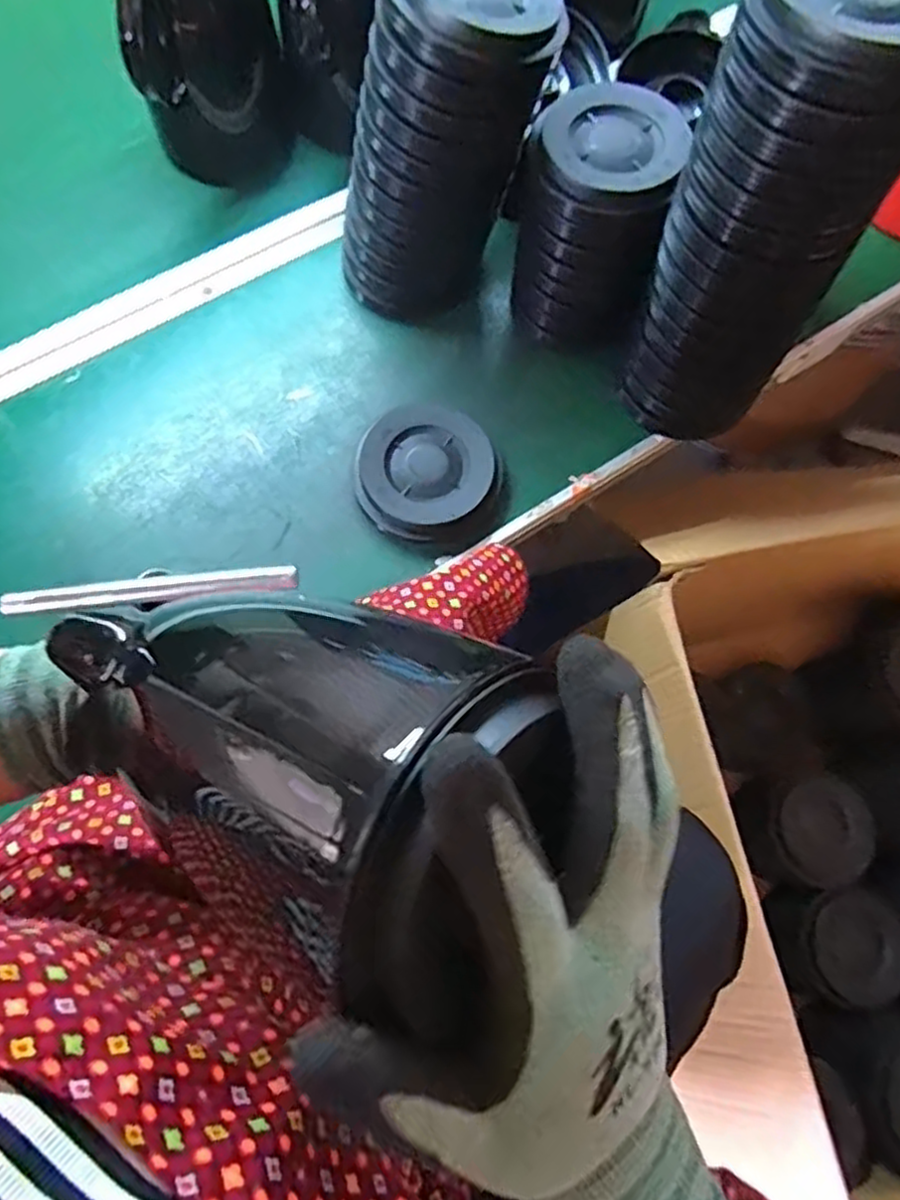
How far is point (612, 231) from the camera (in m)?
0.553
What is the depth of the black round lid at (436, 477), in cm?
60.4
